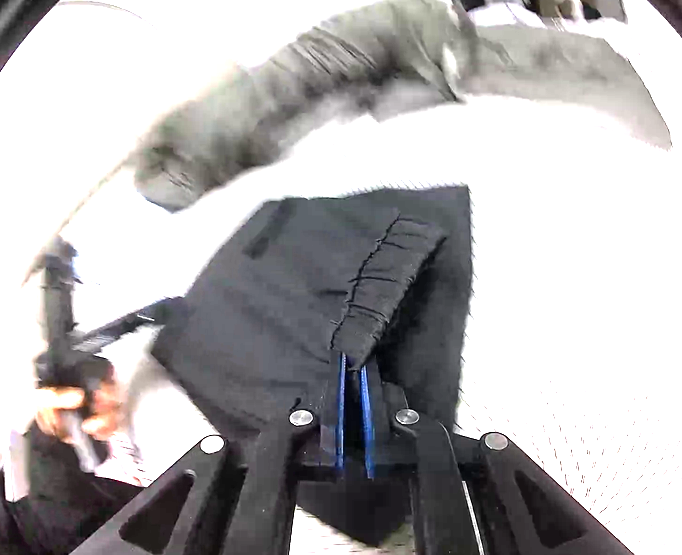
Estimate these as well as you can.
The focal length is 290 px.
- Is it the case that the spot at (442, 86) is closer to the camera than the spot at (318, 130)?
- Yes
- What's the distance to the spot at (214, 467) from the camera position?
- 2.0 in
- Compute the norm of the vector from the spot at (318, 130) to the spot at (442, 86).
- 10.9 in
